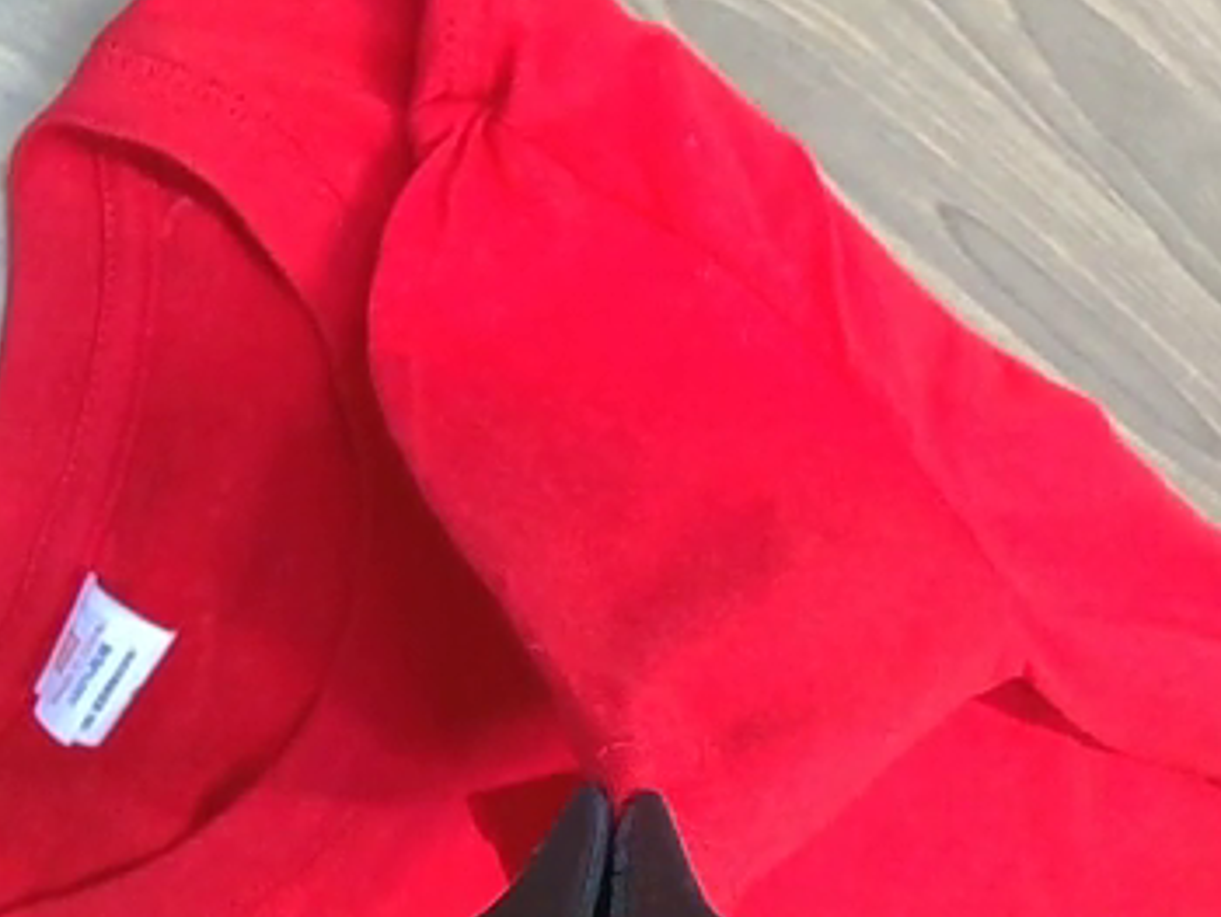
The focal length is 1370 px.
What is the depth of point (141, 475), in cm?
26.2
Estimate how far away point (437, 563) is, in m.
0.30
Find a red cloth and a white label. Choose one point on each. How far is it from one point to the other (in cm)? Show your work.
Red cloth: at (458, 371), depth ≈ 28.6 cm
White label: at (109, 650), depth ≈ 24.6 cm
Gap in the image plane ≈ 8.2 cm
Depth gap = 28.6 - 24.6 = 4.0 cm
Straight-line distance = √(gap in the image plane² + depth gap²) = √(8.2² + 4.0²) = 9.1 cm
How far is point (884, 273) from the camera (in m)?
0.34
